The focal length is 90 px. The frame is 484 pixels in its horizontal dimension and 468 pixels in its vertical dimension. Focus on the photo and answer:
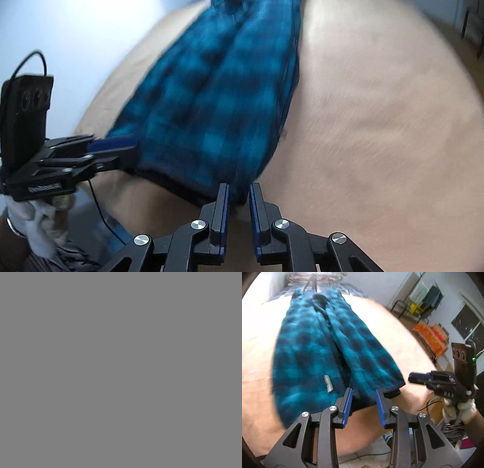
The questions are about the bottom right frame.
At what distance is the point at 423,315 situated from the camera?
1.995 m

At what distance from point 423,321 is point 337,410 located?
3723mm

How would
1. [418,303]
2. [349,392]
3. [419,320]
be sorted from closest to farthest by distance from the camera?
1. [349,392]
2. [418,303]
3. [419,320]

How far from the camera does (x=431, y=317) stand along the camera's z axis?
230.1 centimetres

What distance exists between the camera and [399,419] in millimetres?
67

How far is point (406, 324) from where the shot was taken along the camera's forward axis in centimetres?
177.8

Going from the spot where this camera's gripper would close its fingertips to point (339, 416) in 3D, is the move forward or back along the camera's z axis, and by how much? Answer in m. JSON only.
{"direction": "back", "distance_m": 0.056}

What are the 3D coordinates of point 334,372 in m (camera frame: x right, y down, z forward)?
(-0.053, 0.008, 0.171)

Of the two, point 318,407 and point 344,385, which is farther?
point 344,385

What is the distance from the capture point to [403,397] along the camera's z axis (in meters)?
0.240

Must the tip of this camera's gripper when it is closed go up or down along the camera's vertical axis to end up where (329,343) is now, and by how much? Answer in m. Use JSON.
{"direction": "up", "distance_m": 0.089}

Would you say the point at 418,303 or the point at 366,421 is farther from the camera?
the point at 418,303

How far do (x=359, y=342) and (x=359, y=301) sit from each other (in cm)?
52.4

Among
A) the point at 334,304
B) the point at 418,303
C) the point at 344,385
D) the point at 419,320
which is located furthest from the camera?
the point at 419,320

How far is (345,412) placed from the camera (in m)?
0.079

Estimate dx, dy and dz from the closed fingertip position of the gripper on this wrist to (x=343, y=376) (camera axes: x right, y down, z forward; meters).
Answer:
(-0.037, -0.019, 0.047)

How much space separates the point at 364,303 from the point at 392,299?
1982mm

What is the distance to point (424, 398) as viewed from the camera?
0.916 ft

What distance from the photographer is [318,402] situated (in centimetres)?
13.4

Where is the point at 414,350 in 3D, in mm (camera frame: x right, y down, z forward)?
(278, -98, 444)

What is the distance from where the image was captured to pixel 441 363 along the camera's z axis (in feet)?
5.098

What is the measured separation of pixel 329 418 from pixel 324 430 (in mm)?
14

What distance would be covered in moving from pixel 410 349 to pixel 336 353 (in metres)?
0.384

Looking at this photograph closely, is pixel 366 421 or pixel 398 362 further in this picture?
pixel 398 362

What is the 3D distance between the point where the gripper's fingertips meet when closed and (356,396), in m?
0.041

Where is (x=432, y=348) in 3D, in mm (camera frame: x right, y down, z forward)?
(1313, -376, 1390)

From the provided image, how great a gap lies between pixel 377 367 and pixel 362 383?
5.2 cm
